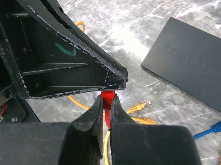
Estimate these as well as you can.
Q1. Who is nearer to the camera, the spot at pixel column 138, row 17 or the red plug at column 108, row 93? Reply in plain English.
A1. Between the spot at pixel column 138, row 17 and the red plug at column 108, row 93, the one more in the foreground is the red plug at column 108, row 93.

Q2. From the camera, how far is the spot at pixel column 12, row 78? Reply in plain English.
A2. Looking through the camera, the spot at pixel column 12, row 78 is about 4 in away.

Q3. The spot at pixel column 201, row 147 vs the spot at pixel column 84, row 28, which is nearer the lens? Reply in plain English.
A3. Measured from the camera, the closer of the spot at pixel column 201, row 147 and the spot at pixel column 84, row 28 is the spot at pixel column 201, row 147.

